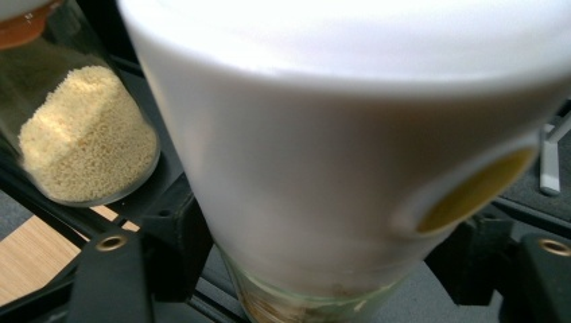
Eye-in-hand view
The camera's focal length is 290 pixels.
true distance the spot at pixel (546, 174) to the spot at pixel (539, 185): 0.07 m
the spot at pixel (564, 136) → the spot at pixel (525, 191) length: 0.60 m
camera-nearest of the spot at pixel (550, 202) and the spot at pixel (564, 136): The spot at pixel (550, 202)
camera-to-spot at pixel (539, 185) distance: 1.43 m
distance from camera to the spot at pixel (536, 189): 1.41 m
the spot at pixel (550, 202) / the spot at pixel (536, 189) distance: 0.08 m
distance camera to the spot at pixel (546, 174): 1.44 m
